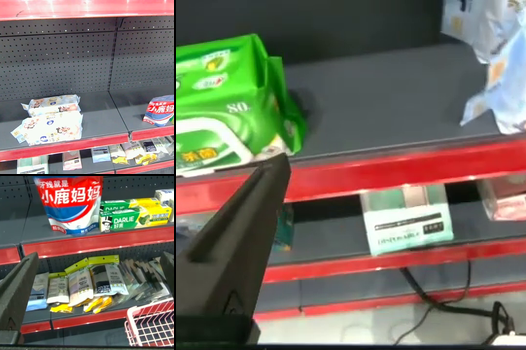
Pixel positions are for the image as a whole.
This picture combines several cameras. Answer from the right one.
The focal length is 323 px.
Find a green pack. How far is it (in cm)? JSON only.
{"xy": [177, 107], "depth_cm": 23.1}
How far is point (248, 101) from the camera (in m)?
0.236
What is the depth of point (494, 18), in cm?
31.3
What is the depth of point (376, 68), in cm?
36.7
